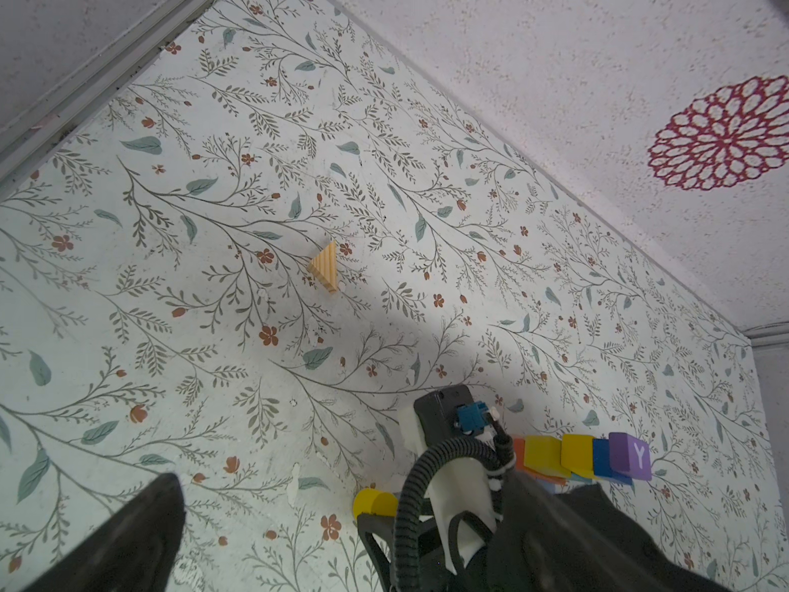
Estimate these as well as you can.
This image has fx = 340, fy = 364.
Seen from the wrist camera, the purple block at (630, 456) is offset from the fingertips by 241 millimeters right.
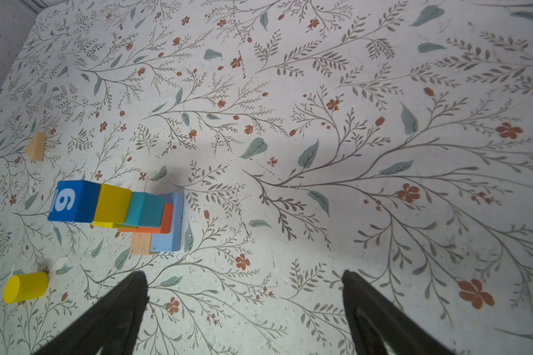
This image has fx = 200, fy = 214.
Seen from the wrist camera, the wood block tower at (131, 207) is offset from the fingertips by 104 millimeters left.
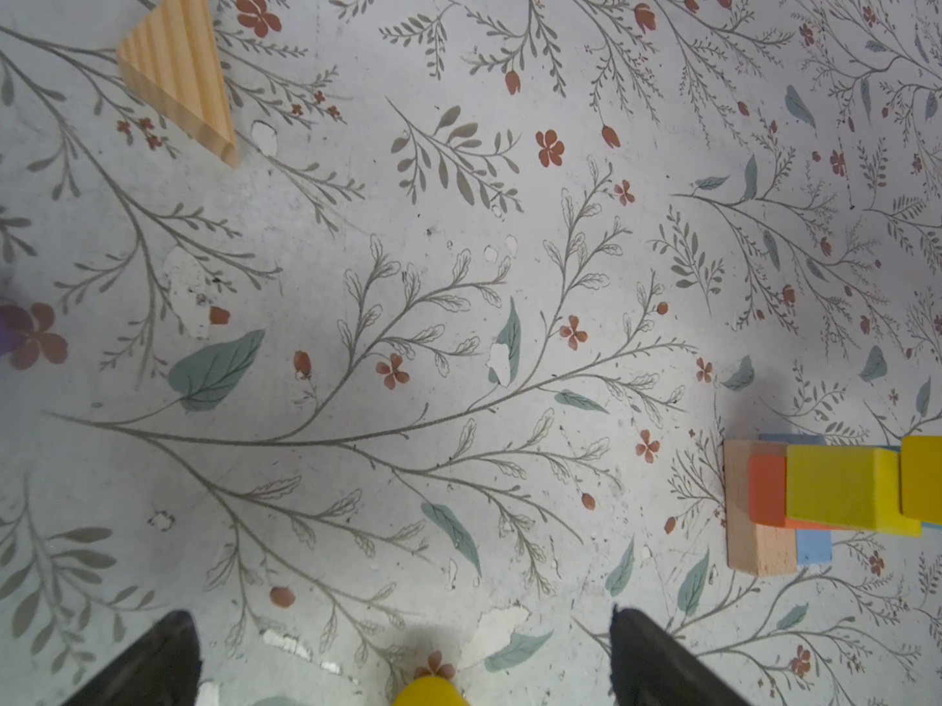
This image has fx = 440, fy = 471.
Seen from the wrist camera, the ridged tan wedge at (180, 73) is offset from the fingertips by 67 millimeters left.
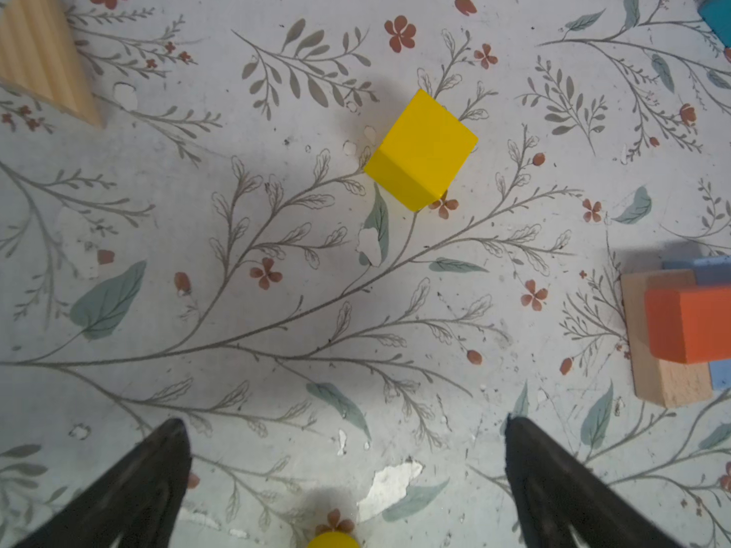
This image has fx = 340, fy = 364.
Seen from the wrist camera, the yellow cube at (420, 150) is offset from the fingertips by 28 millimeters right.
